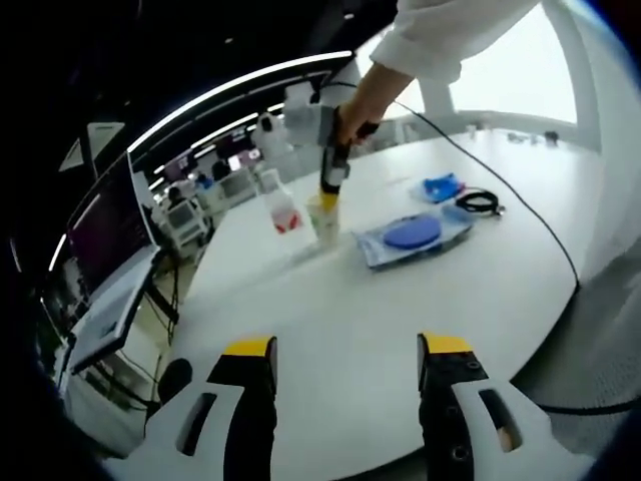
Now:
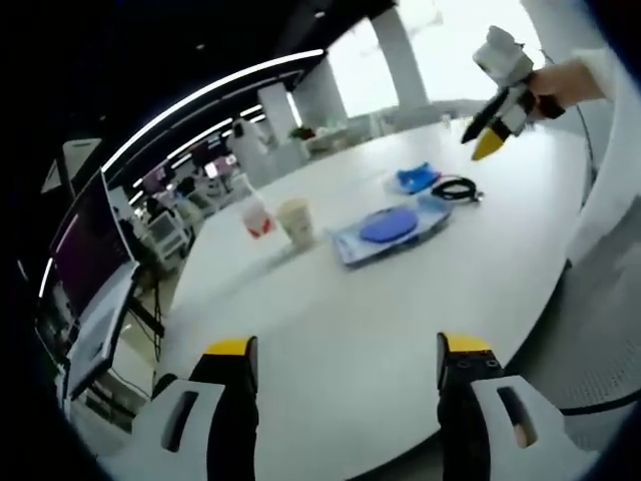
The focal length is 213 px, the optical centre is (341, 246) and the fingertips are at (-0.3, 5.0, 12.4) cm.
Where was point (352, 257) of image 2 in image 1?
[376, 261]
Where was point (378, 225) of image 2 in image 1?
[402, 231]
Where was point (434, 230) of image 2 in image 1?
[456, 241]
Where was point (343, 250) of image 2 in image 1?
[367, 252]
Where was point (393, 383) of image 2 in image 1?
[405, 387]
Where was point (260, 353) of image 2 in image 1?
[279, 353]
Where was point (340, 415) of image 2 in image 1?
[352, 416]
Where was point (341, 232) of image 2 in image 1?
[365, 235]
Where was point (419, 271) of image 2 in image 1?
[439, 280]
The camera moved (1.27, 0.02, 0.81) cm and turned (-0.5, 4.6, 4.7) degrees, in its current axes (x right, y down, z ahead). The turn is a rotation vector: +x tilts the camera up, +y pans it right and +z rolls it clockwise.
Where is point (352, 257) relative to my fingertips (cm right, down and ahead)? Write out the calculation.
Same point in image 1: (376, 261)
Lens distortion: small
With the camera's turn undone = (376, 261) rotated by (0.5, -4.6, -4.7) degrees = (360, 257)
Disparity in x = 360 - 352 = 8 px, too small to triangulate
Depth ~ 32.0 cm
Right of the camera = (x - centre x) * depth / focal length = (352 - 341) * 32.0 / 213 = 1.7 cm
Down from the camera = (y - centre y) * depth / focal length = (257 - 246) * 32.0 / 213 = 1.7 cm
Offset = (right, down, depth) - fingertips = (1.7, 1.7, 32.0) - (-0.3, 5.0, 12.4) = (2.0, -3.3, 19.6) cm
Would the fingertips close on that exact spot? no
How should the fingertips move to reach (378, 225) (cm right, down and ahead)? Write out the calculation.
Same point in image 1: (402, 231)
Lens distortion: small
With the camera's turn undone = (402, 231) rotated by (0.5, -4.6, -4.7) degrees = (382, 225)
Disparity in x = 382 - 378 = 4 px, too small to triangulate
Depth ~ 37.0 cm
Right of the camera = (x - centre x) * depth / focal length = (378 - 341) * 37.0 / 213 = 6.4 cm
Down from the camera = (y - centre y) * depth / focal length = (225 - 246) * 37.0 / 213 = -3.6 cm
Offset = (right, down, depth) - fingertips = (6.4, -3.6, 37.0) - (-0.3, 5.0, 12.4) = (6.7, -8.6, 24.6) cm
Would the fingertips close on that exact spot? no
